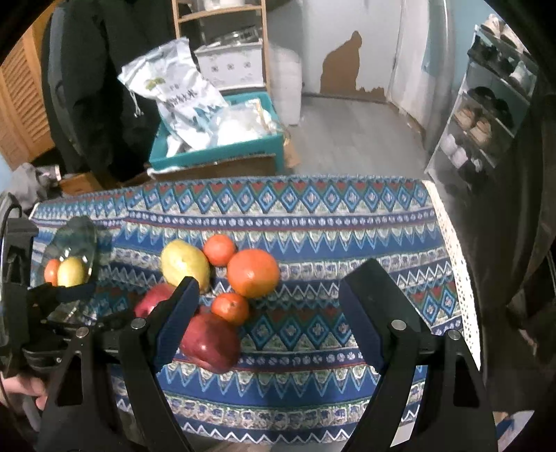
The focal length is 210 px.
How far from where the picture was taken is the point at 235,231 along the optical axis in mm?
337

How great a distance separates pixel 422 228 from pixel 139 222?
497mm

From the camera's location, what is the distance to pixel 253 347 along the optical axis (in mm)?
243

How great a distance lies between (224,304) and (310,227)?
17.6 cm

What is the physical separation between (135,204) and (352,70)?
1632 millimetres

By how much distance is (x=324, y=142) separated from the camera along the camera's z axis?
3.451 ft

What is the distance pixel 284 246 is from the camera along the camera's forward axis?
1.060ft

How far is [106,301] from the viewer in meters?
0.247

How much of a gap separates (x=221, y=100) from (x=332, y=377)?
2.355ft

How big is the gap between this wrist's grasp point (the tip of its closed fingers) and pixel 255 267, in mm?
123

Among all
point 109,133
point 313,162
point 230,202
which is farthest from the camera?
point 313,162

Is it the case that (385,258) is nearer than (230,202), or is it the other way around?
(385,258)

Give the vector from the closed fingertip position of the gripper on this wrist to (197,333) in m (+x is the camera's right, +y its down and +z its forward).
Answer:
(-0.076, 0.076, 0.064)

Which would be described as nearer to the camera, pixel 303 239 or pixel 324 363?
pixel 324 363

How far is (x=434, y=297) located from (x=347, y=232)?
0.184 m

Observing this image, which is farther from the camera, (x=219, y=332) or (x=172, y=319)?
(x=219, y=332)

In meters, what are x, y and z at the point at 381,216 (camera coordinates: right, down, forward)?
(0.192, -0.014, 0.333)

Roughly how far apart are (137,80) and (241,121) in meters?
0.311

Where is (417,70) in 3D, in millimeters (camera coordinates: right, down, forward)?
(1041, -1078, 925)

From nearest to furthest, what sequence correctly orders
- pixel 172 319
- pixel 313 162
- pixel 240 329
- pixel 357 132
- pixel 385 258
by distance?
1. pixel 172 319
2. pixel 240 329
3. pixel 385 258
4. pixel 313 162
5. pixel 357 132

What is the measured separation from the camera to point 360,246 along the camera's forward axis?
12.36 inches

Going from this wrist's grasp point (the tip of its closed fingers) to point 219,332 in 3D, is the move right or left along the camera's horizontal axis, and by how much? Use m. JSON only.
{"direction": "left", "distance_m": 0.053}

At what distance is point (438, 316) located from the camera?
0.737ft

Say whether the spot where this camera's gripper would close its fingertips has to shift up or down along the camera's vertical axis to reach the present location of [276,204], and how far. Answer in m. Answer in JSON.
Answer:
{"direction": "up", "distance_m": 0.070}

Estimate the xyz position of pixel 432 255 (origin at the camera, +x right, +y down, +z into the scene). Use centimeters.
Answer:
(26.9, 5.0, 27.6)

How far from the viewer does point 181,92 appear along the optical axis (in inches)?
19.18

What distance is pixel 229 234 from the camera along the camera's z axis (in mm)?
335
